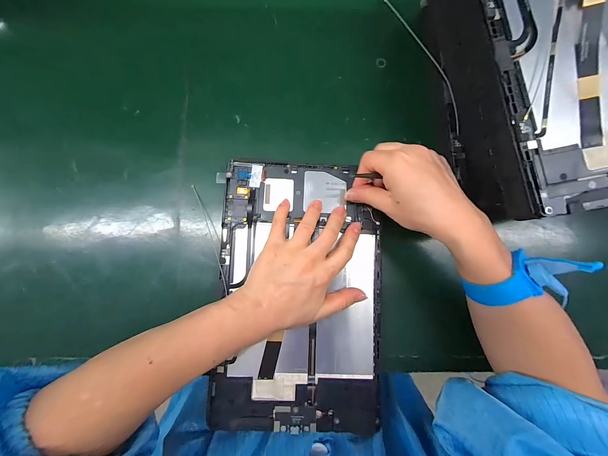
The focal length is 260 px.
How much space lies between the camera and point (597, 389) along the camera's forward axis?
0.18 meters

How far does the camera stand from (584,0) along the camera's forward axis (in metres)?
0.17

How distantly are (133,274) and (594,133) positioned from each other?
0.39 meters

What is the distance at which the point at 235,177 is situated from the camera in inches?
9.75

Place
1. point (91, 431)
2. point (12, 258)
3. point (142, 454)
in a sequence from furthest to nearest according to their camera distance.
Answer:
point (12, 258) → point (142, 454) → point (91, 431)

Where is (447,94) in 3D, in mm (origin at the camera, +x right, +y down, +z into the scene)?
(142, -133, 256)

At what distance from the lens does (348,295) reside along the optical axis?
22.7 cm

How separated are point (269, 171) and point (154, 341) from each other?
6.60 inches

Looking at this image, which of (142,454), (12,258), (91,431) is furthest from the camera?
(12,258)

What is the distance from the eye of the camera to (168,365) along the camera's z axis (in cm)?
17.6

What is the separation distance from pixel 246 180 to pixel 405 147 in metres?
0.14

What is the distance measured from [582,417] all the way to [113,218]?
1.261 ft

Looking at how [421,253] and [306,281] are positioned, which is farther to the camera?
[421,253]

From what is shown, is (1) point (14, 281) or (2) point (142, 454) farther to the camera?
(1) point (14, 281)

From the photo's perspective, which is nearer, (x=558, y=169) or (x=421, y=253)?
(x=558, y=169)

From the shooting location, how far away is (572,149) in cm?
17.1

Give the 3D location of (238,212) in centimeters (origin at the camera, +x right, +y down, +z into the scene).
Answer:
(-6.2, -1.5, 24.6)

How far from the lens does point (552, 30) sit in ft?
0.59

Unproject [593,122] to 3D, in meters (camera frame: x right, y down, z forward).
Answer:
(0.197, -0.072, 0.176)

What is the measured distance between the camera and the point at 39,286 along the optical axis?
0.25 metres

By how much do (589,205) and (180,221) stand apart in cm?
32.1

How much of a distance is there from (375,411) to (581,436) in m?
0.13

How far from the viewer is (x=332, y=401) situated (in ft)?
0.74
